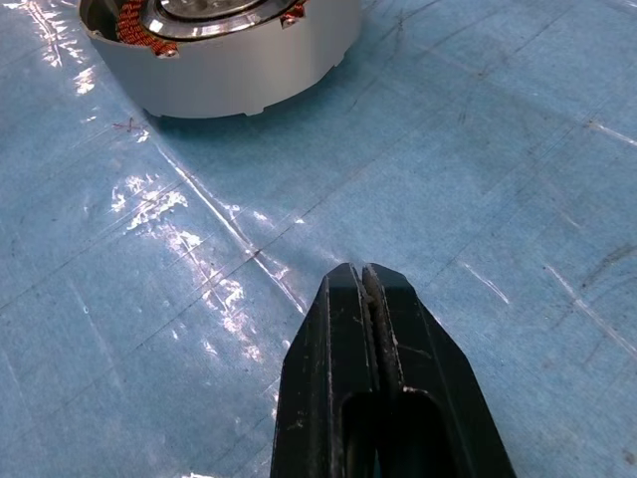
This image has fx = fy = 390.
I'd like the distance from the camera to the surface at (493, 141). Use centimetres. I'd estimate 12.8 centimetres.
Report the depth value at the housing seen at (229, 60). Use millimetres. It's about 116 millimetres away.
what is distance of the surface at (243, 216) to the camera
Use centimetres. Roughly 12.4 centimetres.
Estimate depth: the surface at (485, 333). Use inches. Close to 3.9 inches.
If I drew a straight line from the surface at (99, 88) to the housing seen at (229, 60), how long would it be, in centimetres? roughly 8.6 centimetres
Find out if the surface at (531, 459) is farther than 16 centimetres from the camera no
